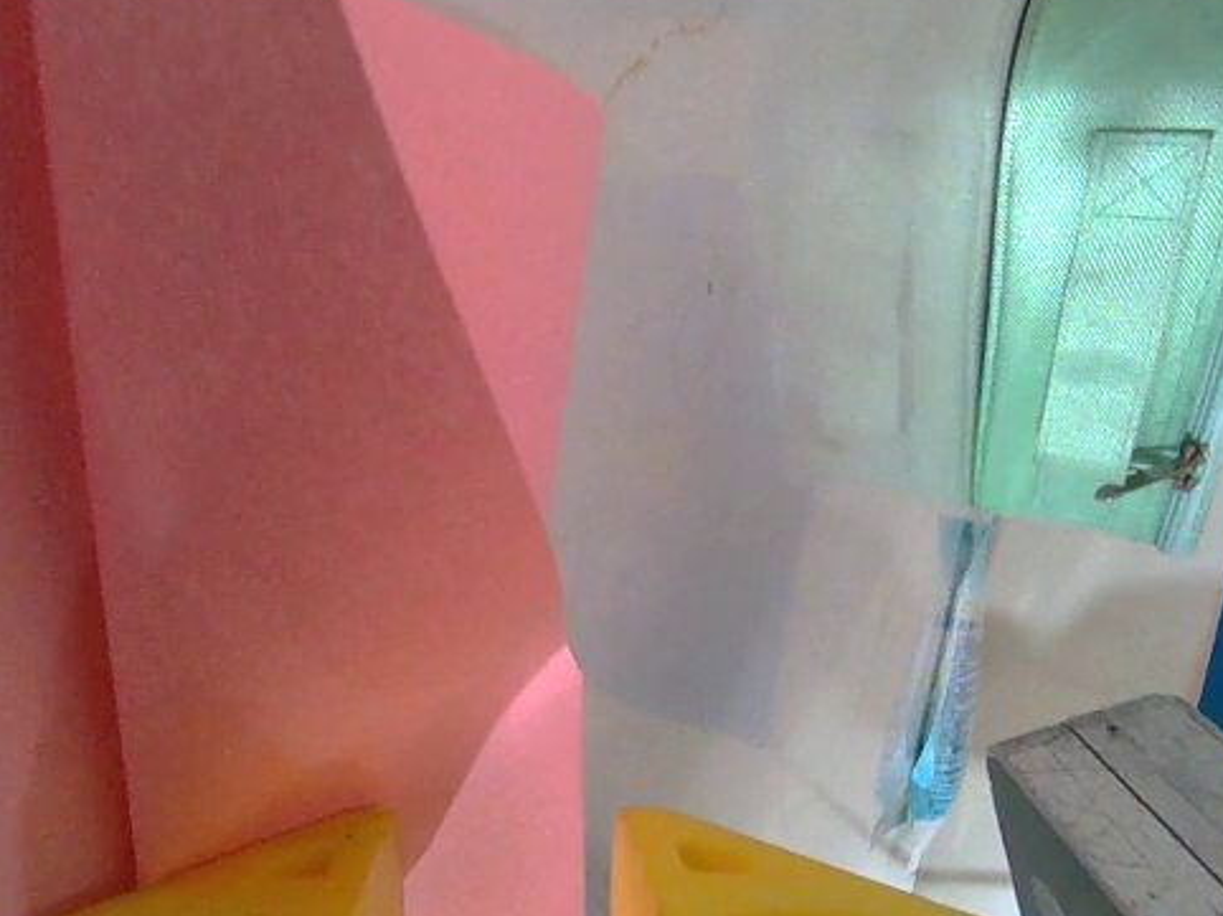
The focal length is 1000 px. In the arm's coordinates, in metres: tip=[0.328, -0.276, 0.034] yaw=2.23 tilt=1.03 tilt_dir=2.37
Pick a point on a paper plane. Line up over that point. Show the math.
Paper plane: at (257, 516)
Spot straight below the gripper: (419, 826)
Offset right in the image: about -0.015 m
Offset up in the image: about 0.037 m
Image right, in the arm's axes = (cos(yaw), sin(yaw)) = (cos(2.23), sin(2.23)) = (-0.612, 0.790)
Image up, in the arm's axes = (-sin(yaw), cos(yaw)) = (-0.790, -0.612)
Move = offset right * image right + offset up * image up = -0.015 * (-0.612, 0.790) + 0.037 * (-0.790, -0.612) = (-0.020, -0.034) m
Goal = tip + move = (0.328, -0.276) + (-0.020, -0.034) = (0.308, -0.310) m
Length of the move = sqrt((-0.020)^2 + (-0.034)^2) = 0.039 m
Lined up before moving (within 0.02 m)? 0.039 >= 0.02, so no
